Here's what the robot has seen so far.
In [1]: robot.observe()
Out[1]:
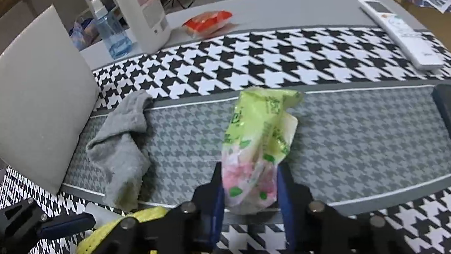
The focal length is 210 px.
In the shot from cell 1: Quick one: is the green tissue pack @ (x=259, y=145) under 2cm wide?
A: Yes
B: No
B
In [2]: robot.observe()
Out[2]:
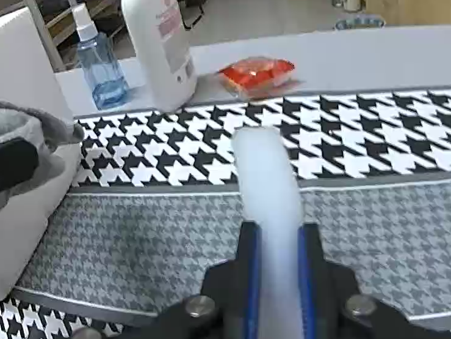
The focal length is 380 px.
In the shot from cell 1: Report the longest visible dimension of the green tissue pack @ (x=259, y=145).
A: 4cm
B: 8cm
B
